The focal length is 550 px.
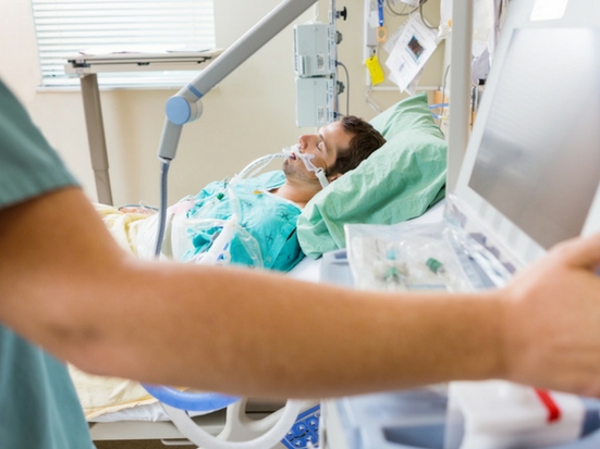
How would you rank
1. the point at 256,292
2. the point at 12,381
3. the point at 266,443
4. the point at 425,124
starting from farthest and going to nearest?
1. the point at 425,124
2. the point at 266,443
3. the point at 12,381
4. the point at 256,292

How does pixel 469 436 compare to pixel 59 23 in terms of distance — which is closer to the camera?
pixel 469 436

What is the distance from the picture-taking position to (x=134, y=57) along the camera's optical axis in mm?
2715

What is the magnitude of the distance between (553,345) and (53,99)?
12.1 ft

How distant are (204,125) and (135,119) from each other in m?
0.43

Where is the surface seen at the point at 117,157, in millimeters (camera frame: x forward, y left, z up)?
(3513, 1159, 428)

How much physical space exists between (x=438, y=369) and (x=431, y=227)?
494 millimetres

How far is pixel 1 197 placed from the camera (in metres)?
0.33

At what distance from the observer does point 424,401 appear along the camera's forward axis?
0.49 m

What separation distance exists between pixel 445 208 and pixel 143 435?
1.22 m

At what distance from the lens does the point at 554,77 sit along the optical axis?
2.04 feet

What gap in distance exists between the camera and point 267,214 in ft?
5.83

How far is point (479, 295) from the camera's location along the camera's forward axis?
0.38 meters

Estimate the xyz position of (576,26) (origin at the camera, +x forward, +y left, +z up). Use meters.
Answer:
(0.60, -0.31, 0.22)

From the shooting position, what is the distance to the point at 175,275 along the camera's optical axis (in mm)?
352

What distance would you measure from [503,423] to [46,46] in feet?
12.4

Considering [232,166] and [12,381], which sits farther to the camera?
[232,166]

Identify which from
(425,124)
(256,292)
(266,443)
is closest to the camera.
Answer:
(256,292)

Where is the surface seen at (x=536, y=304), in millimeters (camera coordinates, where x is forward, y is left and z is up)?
(361, -158, -54)

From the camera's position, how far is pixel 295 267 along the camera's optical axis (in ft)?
5.47

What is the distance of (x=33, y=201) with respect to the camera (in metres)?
0.35

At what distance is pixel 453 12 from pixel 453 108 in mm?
145
